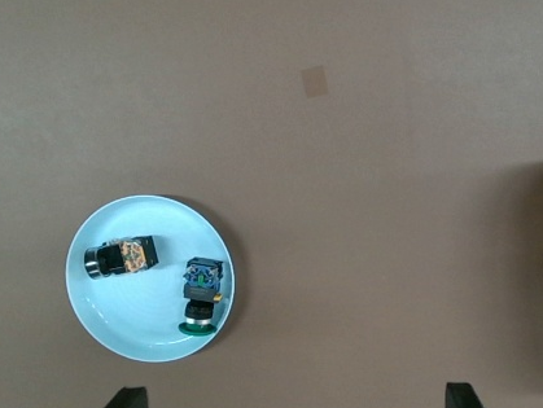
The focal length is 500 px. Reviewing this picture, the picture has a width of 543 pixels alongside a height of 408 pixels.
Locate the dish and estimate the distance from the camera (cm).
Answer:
(122, 321), 58.3 cm

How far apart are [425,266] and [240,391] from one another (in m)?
0.25

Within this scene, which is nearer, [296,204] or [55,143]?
[296,204]

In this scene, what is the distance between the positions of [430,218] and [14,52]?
1.570 ft

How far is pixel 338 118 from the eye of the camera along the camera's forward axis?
1.711 ft

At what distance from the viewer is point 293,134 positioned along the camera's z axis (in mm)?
531

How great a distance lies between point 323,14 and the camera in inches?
20.14

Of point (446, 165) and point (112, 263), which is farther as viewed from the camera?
point (112, 263)

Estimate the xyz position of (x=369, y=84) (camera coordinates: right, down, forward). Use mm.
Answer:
(102, -123, 512)

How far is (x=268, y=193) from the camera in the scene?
0.54 meters

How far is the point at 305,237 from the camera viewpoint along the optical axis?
54.3cm

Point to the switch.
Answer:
[118,259]

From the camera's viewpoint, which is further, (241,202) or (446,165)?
(241,202)

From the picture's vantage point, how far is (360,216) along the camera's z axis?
53.0 centimetres

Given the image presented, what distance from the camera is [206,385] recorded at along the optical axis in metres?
0.58

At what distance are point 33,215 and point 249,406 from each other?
1.060 ft

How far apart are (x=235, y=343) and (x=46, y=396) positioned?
236mm

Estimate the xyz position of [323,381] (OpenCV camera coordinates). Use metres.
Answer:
(0.059, 0.199, 0.559)

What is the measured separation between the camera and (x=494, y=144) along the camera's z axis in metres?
0.50
